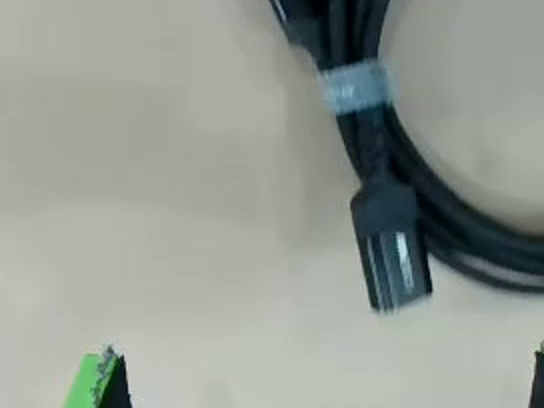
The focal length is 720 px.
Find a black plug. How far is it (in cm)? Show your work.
Pixel: (387, 209)
Endpoints: (378, 176), (403, 304)
Apparent span = sqrt((403 - 378)^2 + (304 - 176)^2) = 130 px
True span: about 3.4 cm
Depth = focal length * true span / apparent span = 720 * 3.4 / 130 = 18.8 cm
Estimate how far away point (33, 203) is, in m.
0.197
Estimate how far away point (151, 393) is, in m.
0.217
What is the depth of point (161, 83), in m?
0.193
